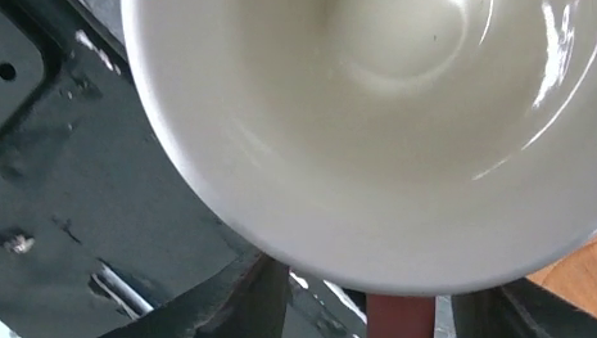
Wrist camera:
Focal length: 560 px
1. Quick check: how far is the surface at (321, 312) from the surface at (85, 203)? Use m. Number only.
0.098
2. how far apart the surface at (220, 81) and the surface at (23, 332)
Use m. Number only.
0.196
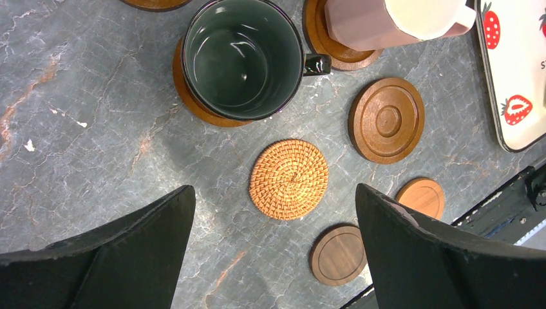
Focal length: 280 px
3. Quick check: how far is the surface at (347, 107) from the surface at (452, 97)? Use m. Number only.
0.169
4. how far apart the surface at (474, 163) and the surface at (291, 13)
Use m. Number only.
0.355
